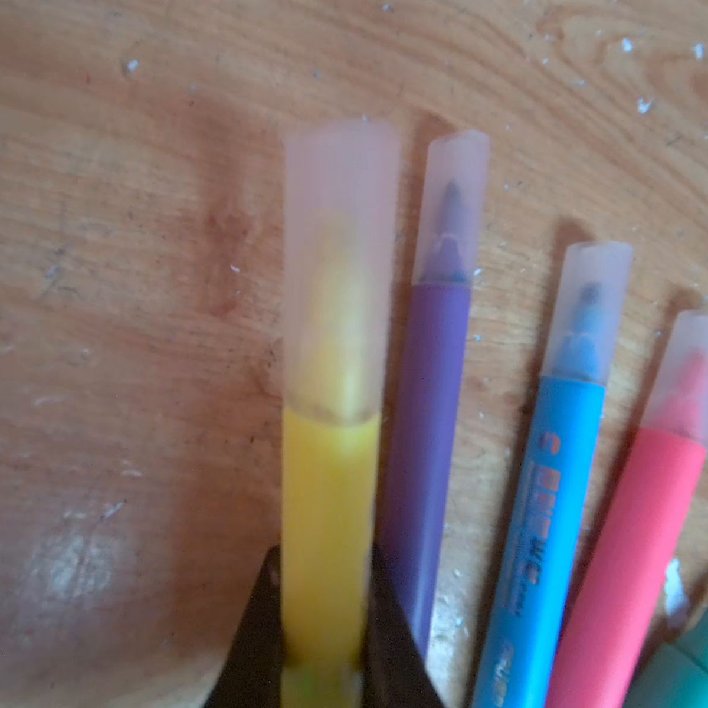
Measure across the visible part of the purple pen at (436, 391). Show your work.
Physical size ≈ 1.5 cm
Edge pixels: (398, 387), (458, 394)
Size in the image = √((458 − 398)² + (394 − 387)²) = 60 px
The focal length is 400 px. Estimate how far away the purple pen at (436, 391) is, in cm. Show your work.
Depth = focal length × physical size ÷ size in the image = 400 × 1.5 ÷ 60 = 10.0 cm
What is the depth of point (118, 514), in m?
0.095
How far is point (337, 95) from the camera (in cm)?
10.5
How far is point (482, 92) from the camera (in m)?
0.113
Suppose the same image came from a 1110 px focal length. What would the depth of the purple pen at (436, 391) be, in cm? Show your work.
Depth = focal length × physical size ÷ size in the image = 1110 × 1.5 ÷ 60 = 27.8 cm
